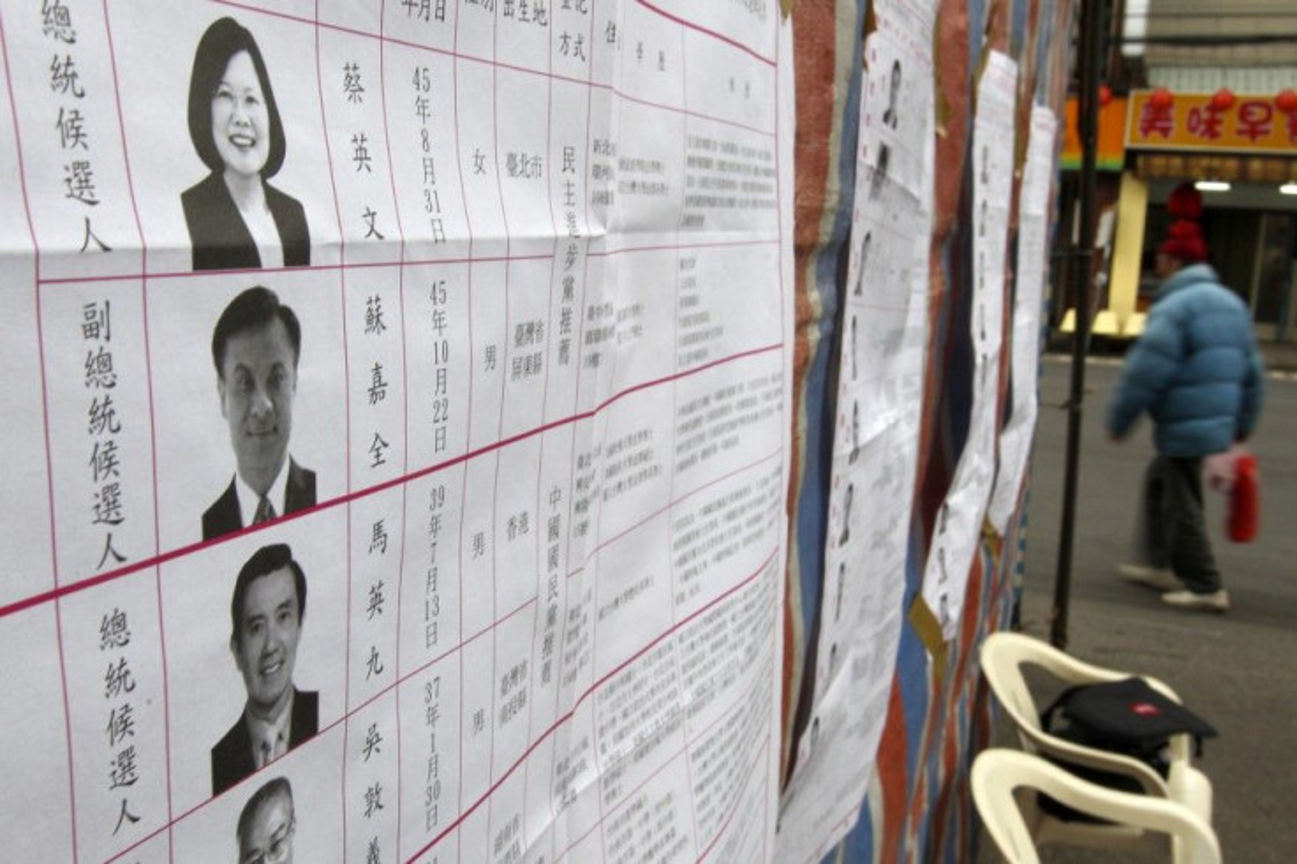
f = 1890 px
The depth of the black bag on chair @ 1119,730 is 15 ft.
